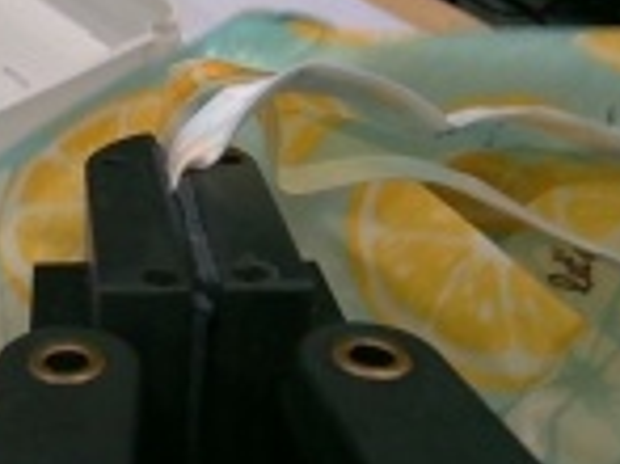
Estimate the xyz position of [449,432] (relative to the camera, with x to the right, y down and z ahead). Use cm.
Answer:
(0.9, 1.3, 6.6)

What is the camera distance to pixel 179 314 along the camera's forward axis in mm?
78

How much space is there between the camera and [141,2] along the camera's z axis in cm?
43.5

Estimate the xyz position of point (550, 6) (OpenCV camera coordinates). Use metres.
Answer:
(0.459, -0.449, 1.930)

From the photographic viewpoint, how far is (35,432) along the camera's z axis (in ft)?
0.198

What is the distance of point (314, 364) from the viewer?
0.238 feet

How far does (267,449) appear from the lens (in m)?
0.083

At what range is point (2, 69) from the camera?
422 mm

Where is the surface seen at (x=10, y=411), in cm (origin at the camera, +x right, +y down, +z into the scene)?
(-2.0, 1.2, 6.2)

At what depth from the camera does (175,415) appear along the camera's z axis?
8.1cm

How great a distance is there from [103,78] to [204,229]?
0.317 metres

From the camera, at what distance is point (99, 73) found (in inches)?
15.12

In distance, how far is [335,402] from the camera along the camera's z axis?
2.70 inches
